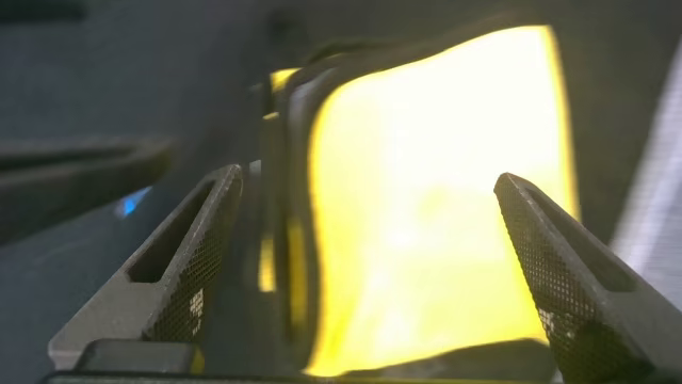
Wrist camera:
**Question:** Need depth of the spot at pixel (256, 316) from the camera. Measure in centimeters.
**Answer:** Around 19.3 centimeters.

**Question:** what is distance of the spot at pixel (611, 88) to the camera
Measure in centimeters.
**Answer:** I'd say 17.4 centimeters.

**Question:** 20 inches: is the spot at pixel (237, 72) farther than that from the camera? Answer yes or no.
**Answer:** no

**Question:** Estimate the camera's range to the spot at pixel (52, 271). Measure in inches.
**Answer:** I'd estimate 9.0 inches.

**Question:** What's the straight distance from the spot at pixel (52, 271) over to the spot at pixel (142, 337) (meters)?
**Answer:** Close to 0.227 meters.

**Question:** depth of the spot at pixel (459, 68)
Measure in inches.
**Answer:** Somewhere near 6.4 inches.

